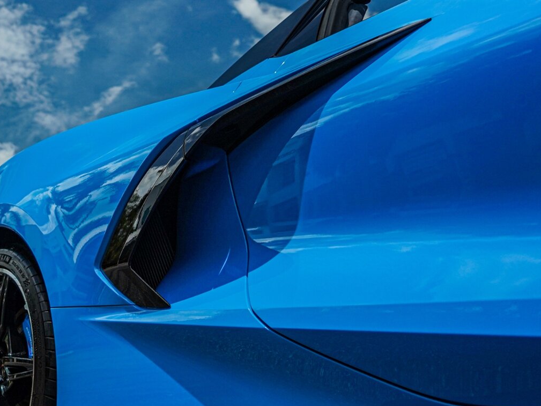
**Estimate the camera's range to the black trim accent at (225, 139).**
7.3 feet.

